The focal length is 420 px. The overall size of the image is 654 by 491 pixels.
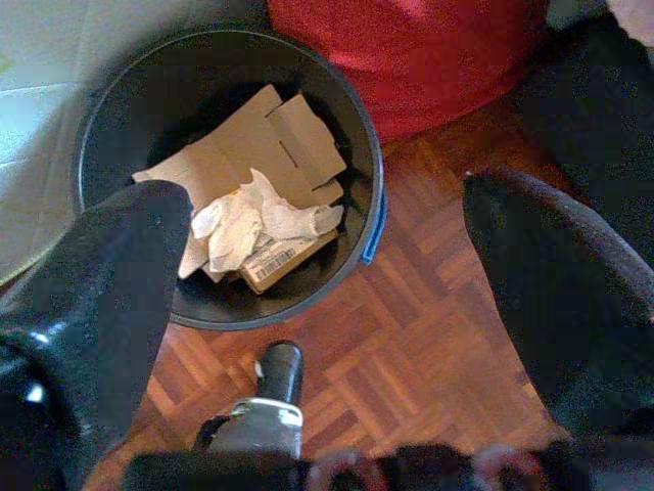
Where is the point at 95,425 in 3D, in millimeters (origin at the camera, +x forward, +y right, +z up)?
(63, -35, -28)

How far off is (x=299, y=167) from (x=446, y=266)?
308mm

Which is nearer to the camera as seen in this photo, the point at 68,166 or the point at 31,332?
the point at 31,332

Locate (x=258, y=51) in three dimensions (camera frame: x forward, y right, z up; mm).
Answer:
(439, -73, 202)

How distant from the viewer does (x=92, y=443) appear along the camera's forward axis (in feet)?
0.206

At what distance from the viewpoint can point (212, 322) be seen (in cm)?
39.0

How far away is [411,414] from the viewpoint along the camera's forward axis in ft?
2.196

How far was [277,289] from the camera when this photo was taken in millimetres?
482

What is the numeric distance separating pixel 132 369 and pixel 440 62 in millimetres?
479

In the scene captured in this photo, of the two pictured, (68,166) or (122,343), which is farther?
(68,166)

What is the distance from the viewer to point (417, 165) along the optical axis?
0.686 m

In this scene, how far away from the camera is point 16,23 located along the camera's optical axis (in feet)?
0.981

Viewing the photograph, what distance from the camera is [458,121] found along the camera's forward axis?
0.686m

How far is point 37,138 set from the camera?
41.2 cm

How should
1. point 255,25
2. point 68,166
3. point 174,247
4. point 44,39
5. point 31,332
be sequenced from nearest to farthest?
1. point 31,332
2. point 174,247
3. point 44,39
4. point 255,25
5. point 68,166

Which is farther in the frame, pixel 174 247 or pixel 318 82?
pixel 318 82

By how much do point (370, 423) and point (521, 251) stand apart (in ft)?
2.186

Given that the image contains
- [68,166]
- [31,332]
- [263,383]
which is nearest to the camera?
[31,332]

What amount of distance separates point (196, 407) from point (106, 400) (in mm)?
663

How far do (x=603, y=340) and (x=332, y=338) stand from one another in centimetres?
63.4

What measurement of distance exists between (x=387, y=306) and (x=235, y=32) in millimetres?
451

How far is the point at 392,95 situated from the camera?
0.496 m

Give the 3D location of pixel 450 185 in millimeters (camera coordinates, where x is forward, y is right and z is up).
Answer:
(685, 205, 92)
